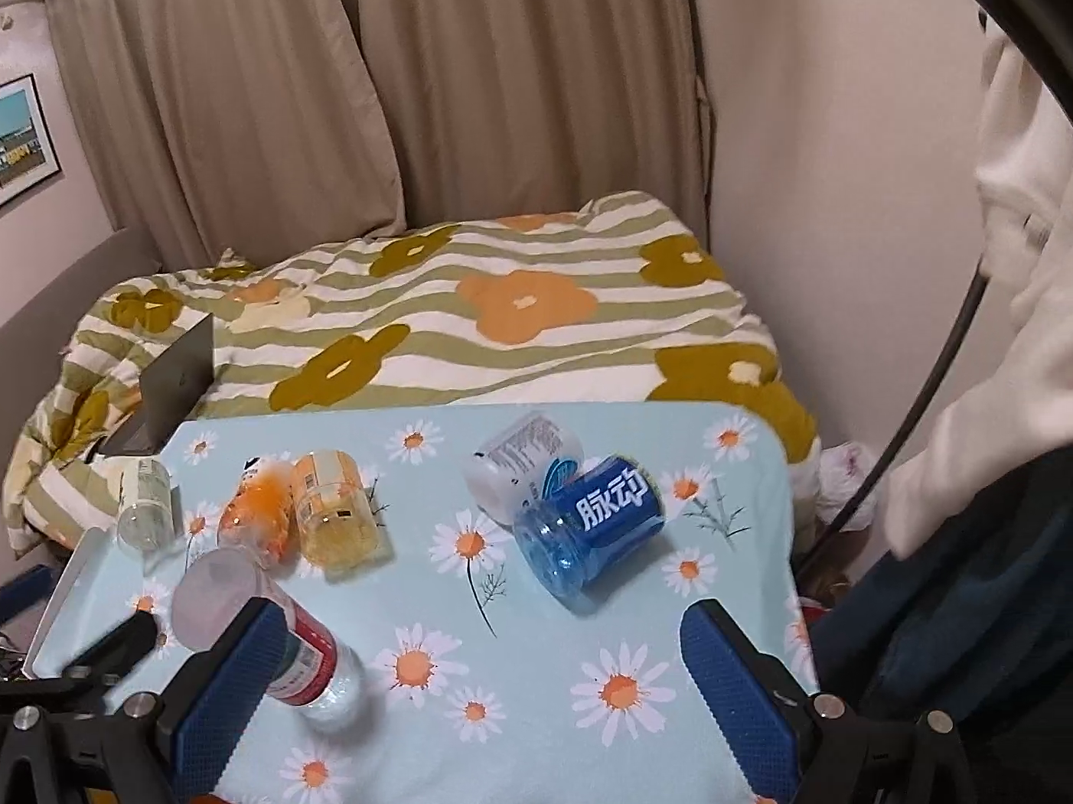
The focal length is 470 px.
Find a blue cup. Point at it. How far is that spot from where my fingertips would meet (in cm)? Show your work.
Where the fingertips would meet: at (483, 600), depth: about 12.9 cm
Blue cup: at (608, 510), depth: about 28.2 cm
Forward = object depth - fingertip depth = 28.2 - 12.9 = 15.3 cm
Right of the fingertips: about 7.8 cm
Down from the fingertips: about -1.2 cm
Total distance = sqrt(forward^2 + right^2 + down^2) = sqrt(15.3^2 + 7.8^2 + (-1.2)^2) = 17.2 cm
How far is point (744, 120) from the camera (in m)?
0.781
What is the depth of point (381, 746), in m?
0.257
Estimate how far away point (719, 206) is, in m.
1.110
